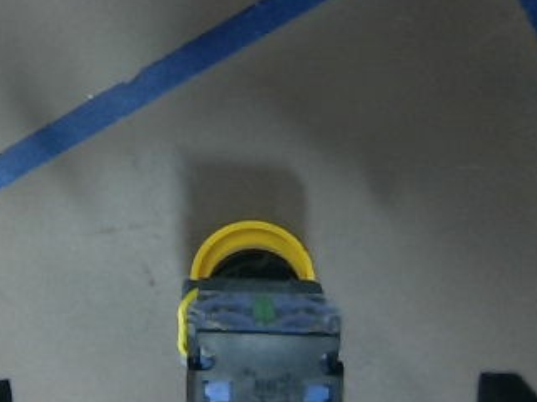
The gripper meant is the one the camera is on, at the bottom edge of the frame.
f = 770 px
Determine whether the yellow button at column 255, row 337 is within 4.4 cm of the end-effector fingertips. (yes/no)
yes
